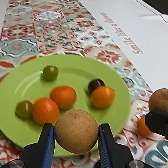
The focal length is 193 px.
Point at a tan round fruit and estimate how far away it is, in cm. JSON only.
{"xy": [76, 131], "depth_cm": 11.0}
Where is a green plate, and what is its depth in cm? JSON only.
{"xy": [12, 121], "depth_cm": 26.8}
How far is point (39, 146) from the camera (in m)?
0.10
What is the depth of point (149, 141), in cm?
26.1
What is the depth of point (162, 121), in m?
0.13
